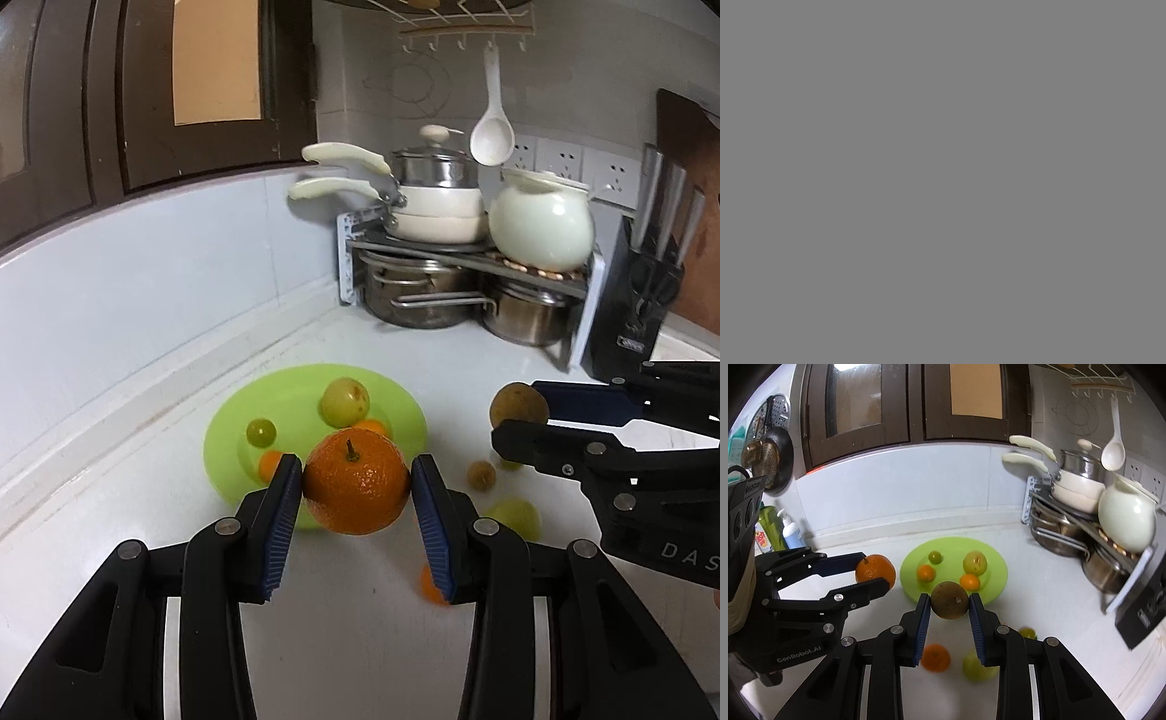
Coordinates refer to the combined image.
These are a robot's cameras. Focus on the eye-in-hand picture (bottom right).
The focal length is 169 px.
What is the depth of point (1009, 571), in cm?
35.3
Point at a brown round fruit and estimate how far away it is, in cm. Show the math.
Location: (949, 603)
Edges: (930, 600), (969, 600)
Span in pixels = 969 - 930 = 39 px
Actual span ≈ 2.6 cm
Distance = focal length × actual span / span in pixels = 169 × 2.6 / 39 = 11.3 cm
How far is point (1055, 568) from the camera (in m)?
0.352
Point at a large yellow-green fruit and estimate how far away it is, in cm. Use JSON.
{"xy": [975, 562], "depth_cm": 31.3}
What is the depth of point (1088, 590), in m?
0.284
